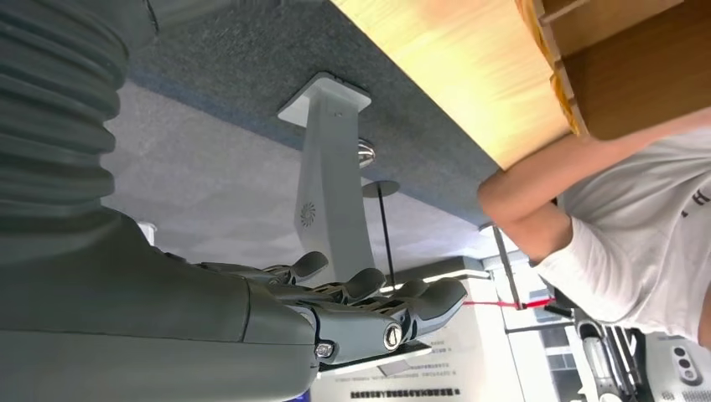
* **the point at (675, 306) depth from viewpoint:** 57 cm
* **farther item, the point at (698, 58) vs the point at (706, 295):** the point at (706, 295)
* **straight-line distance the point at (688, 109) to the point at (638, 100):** 2 cm
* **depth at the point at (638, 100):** 19 cm
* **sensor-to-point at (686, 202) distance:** 57 cm
